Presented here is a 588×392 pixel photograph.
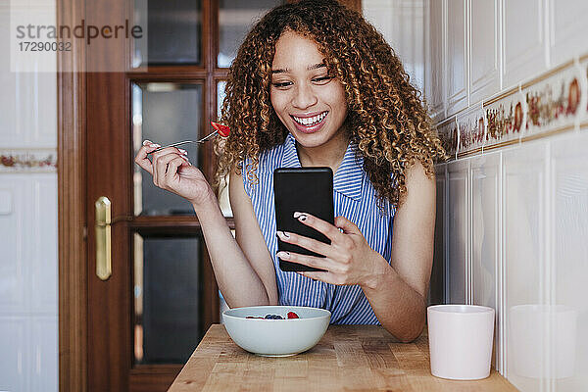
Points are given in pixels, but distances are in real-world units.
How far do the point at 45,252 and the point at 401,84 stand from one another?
1380mm

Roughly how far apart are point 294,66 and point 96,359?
1.36 m

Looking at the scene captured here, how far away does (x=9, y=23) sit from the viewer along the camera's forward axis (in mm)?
2299

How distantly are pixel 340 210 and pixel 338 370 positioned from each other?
519mm

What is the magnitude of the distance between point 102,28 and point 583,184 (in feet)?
6.08

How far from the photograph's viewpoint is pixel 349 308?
5.21ft

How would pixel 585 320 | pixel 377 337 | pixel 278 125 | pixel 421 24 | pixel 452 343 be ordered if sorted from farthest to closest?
pixel 421 24 > pixel 278 125 > pixel 377 337 > pixel 452 343 > pixel 585 320

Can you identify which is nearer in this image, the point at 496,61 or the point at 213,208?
the point at 496,61

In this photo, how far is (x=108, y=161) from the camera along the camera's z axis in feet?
7.50

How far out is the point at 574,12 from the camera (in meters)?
0.83

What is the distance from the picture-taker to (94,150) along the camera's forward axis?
7.49 ft

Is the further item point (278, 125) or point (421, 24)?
point (421, 24)

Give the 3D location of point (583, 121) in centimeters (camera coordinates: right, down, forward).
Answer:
(34, -9, 80)

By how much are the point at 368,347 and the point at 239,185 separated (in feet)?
1.85

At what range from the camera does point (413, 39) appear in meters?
2.13

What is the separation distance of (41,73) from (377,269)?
1.57 metres

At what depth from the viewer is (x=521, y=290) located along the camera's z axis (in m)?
1.01

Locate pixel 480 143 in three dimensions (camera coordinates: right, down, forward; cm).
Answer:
(34, -10, 127)

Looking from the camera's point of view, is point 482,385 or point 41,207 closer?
point 482,385

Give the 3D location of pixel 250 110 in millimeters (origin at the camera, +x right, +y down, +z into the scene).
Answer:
(-99, -195, 1575)

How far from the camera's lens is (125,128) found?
7.51 feet

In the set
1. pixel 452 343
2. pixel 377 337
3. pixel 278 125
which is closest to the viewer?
pixel 452 343

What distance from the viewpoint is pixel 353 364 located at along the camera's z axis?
114 centimetres
